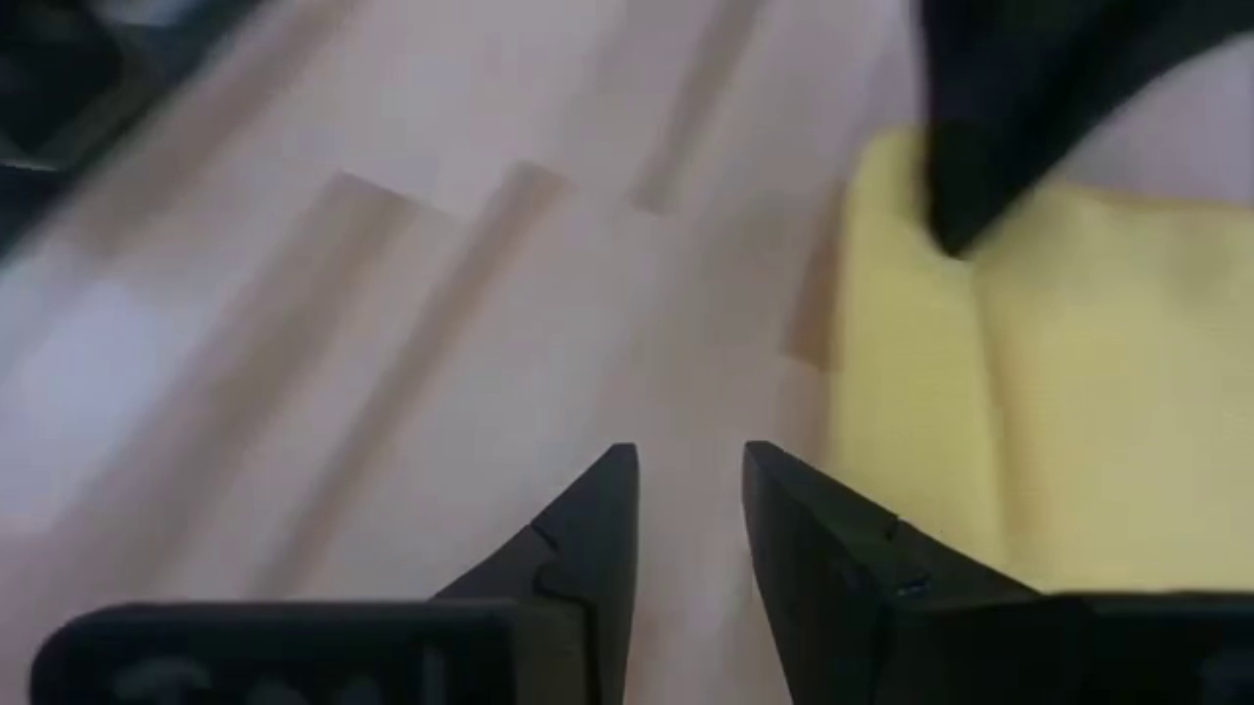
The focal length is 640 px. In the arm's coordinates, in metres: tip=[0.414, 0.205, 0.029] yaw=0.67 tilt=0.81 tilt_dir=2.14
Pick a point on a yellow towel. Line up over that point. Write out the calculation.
Yellow towel: pixel (1043, 380)
Where the gripper would land: (653, 509)
Error right in the picture ≈ 0.102 m
Error up in the picture ≈ 0.035 m
Picture right, in the arm's axes = (cos(yaw), sin(yaw)) = (cos(0.67), sin(0.67)) = (0.784, 0.621)
Picture up, in the arm's axes = (-sin(yaw), cos(yaw)) = (-0.621, 0.784)
Move = error right × picture right + error up × picture up = 0.102 × (0.784, 0.621) + 0.035 × (-0.621, 0.784) = (0.058, 0.091) m
New position = tip + move = (0.414, 0.205) + (0.058, 0.091) = (0.472, 0.296) m
Length of the move = √(0.058² + 0.091²) = 0.108 m
Lined up to begin with (within 0.02 m)? 0.108 ≥ 0.02, so no
